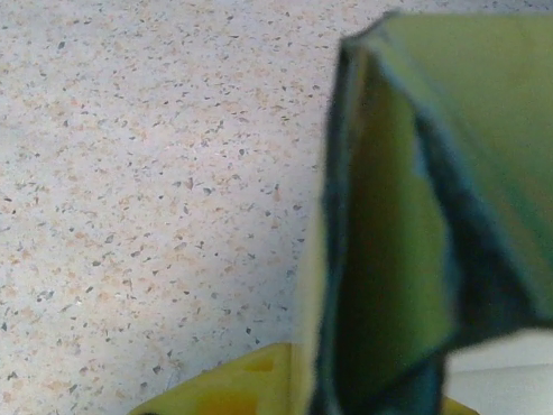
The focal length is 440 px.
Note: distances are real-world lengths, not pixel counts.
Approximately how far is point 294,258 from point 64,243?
98 millimetres

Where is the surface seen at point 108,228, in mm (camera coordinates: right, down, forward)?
(-73, 9, 193)

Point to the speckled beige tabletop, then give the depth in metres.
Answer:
(104,166), 0.208 metres

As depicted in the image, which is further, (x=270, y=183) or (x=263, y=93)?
(x=263, y=93)

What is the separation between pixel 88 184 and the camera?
0.204m

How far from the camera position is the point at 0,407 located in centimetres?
15.9

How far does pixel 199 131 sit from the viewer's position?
8.56 inches

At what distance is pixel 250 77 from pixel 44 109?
10.6 cm

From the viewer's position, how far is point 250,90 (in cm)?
23.0

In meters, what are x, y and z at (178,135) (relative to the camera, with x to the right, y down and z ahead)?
(-0.048, -0.035, 0.216)

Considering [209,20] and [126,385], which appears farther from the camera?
[209,20]

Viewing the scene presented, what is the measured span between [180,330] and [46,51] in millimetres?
179

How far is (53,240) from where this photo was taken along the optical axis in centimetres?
19.0

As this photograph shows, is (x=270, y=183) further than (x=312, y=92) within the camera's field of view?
No

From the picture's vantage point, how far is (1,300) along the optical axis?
0.584ft

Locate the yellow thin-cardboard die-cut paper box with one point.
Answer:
[497,155]

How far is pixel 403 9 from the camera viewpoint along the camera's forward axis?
10.25 inches

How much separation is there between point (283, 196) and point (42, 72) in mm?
151

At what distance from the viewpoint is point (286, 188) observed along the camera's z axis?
201 millimetres
